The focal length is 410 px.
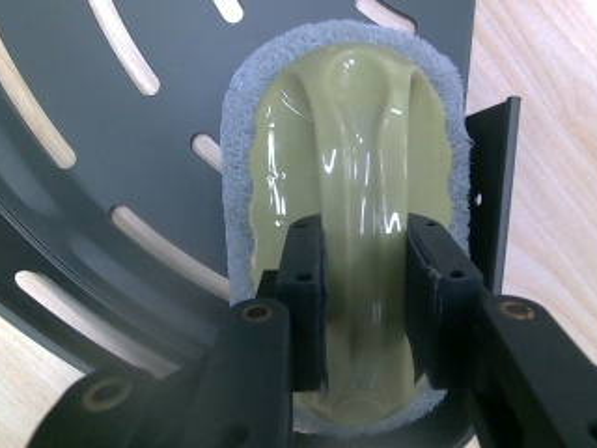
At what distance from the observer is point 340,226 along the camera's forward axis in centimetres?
9.0

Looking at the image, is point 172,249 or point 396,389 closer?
point 396,389

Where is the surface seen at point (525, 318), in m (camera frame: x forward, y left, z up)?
(0.066, -0.039, -0.016)

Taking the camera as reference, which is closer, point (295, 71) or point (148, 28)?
point (295, 71)

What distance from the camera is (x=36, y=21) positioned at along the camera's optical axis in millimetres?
148

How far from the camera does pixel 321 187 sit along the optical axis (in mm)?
91

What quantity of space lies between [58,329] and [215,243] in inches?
2.23

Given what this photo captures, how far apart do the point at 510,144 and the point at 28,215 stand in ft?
0.551

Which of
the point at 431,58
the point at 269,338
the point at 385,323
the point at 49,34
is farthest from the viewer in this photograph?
the point at 49,34

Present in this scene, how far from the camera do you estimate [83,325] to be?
160mm

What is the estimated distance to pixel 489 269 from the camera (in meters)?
0.130

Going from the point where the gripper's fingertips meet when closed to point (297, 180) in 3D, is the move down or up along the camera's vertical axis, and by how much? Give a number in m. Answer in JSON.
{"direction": "up", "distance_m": 0.017}

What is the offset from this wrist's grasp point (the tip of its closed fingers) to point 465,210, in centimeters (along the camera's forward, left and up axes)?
(2.0, -3.9, 1.1)

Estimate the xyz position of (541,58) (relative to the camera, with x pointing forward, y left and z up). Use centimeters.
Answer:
(15.7, -9.9, 6.7)

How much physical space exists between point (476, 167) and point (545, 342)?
3.36 inches

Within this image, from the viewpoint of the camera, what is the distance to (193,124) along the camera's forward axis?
153 mm

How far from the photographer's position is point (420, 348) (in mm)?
84

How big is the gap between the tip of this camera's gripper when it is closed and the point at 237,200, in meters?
0.037

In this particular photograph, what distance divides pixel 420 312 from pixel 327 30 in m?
0.080

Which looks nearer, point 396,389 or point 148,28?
point 396,389

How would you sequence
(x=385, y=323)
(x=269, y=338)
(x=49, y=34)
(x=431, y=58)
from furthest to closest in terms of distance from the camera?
(x=49, y=34)
(x=431, y=58)
(x=385, y=323)
(x=269, y=338)

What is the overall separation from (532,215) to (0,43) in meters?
0.212

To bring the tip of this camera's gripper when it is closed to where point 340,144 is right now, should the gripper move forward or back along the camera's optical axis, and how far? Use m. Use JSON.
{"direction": "back", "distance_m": 0.022}

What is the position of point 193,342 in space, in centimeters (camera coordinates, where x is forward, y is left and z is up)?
(16.2, 4.1, -4.6)

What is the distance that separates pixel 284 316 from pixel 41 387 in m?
0.141

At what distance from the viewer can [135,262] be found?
0.158 metres

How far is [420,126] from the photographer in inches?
4.14
